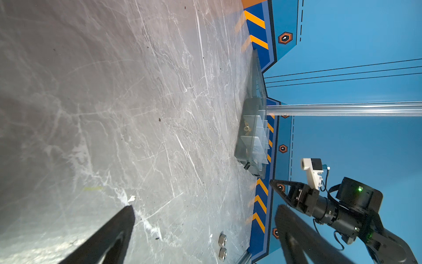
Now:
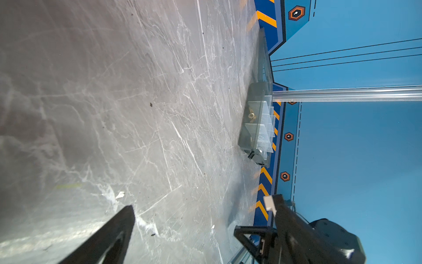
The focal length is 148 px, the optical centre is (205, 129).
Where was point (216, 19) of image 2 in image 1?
[214, 45]
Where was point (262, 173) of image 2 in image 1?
[258, 185]
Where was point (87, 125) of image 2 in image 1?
[110, 137]
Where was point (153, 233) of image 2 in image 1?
[157, 237]
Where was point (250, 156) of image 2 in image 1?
[246, 167]
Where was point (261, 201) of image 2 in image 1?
[257, 213]
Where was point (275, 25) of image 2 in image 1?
[267, 47]
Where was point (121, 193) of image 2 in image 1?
[132, 197]
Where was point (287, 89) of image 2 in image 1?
[280, 103]
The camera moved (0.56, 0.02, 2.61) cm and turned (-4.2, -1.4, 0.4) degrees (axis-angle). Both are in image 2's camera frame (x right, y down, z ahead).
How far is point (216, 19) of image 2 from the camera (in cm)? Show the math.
Same point in image 1: (214, 45)
Lens distortion: small, but non-square pixels can throw off triangulation
Depth by eye ≈ 26.1 cm
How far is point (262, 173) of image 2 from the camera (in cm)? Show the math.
Same point in image 1: (258, 185)
Lens distortion: small
Without the rotation = (258, 185) rotated by (4.2, 1.4, -0.4) degrees = (261, 173)
Parallax in x = 261 - 262 = -1 px, too small to triangulate
Depth by eye ≈ 80.8 cm
